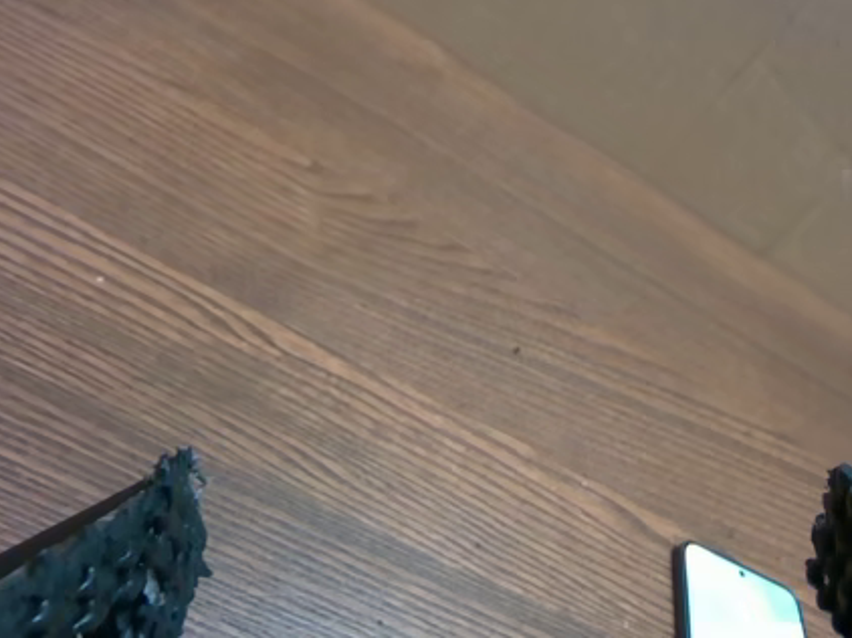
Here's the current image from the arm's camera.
(1) how should the end effector move to reach the phone, relative to itself
(Unit: mm)
Solution: right 104, down 207, forward 141
